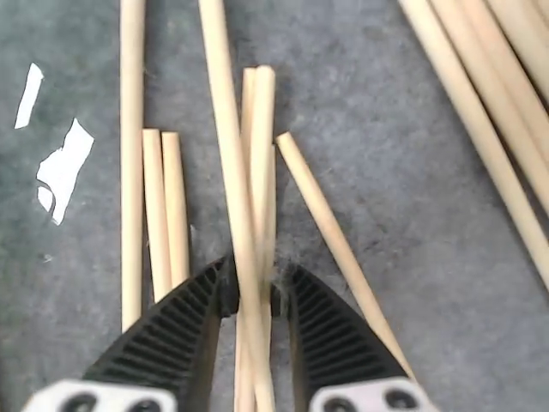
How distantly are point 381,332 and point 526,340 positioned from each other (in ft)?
0.169

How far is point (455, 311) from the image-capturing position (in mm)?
128

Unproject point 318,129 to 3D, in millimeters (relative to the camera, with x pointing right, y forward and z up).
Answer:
(14, 111, 21)

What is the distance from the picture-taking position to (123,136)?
0.361 ft

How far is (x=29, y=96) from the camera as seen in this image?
0.360 feet

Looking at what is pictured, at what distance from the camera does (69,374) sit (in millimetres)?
136

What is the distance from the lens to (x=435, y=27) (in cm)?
10.1

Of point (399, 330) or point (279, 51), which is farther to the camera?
point (399, 330)

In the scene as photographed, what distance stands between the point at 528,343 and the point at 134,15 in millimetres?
159

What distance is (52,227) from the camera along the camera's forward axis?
0.121 meters

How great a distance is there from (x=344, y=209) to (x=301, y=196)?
0.54 inches

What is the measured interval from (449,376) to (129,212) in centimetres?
12.1

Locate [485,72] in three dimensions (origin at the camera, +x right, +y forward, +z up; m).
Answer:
(0.058, 0.104, 0.034)

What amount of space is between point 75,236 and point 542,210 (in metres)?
0.144

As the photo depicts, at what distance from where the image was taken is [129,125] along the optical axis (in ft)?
0.356

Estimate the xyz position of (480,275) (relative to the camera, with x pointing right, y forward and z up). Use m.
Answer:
(0.067, 0.124, -0.023)

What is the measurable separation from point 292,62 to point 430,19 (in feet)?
0.120

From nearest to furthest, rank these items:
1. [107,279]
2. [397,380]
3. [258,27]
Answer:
1. [397,380]
2. [258,27]
3. [107,279]

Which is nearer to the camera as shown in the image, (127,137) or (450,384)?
(127,137)

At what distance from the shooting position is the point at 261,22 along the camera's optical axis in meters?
0.104

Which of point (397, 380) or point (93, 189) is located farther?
point (93, 189)

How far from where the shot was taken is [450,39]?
0.103 m

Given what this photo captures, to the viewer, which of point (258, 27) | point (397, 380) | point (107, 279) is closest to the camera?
point (397, 380)
